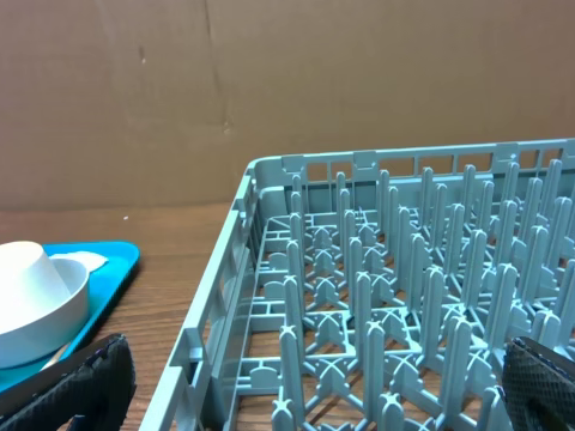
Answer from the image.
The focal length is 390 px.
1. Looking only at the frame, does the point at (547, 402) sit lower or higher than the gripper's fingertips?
The point at (547, 402) is lower in the frame.
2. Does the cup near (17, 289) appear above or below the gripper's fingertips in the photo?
In the photo, the cup near (17, 289) is above the gripper's fingertips.
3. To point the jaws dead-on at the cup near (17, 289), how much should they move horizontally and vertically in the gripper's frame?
Move 256 millimeters to the left and 123 millimeters down.
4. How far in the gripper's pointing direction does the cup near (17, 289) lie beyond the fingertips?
198 millimeters more.
